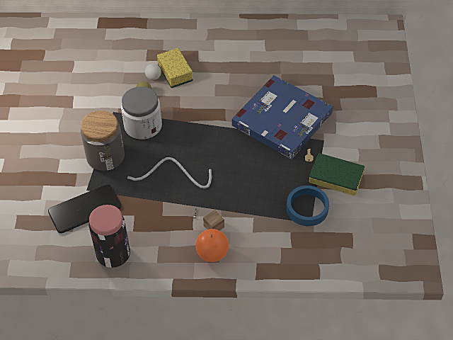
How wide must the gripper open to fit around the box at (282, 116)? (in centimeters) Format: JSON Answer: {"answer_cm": 18}
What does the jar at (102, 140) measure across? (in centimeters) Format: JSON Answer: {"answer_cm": 8}
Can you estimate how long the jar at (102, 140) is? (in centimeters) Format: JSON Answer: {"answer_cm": 14}
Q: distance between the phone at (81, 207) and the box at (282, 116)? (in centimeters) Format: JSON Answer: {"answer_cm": 51}
